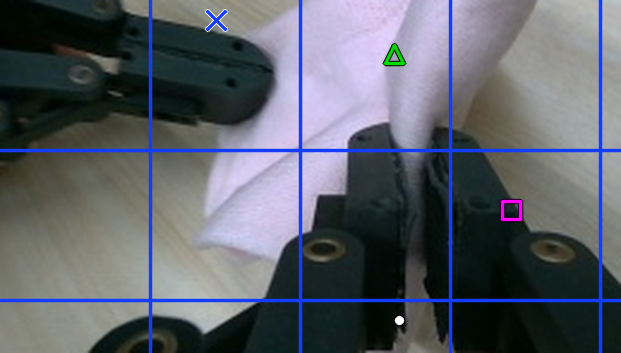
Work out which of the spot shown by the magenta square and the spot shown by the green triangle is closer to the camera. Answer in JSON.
{"answer": "spot shown by the magenta square"}
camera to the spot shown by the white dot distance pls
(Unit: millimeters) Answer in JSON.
{"answer_mm": 79}
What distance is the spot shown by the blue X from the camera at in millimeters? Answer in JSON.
{"answer_mm": 192}
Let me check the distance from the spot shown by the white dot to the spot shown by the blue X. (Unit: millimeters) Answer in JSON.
{"answer_mm": 146}
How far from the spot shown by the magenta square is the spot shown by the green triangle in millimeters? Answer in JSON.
{"answer_mm": 39}
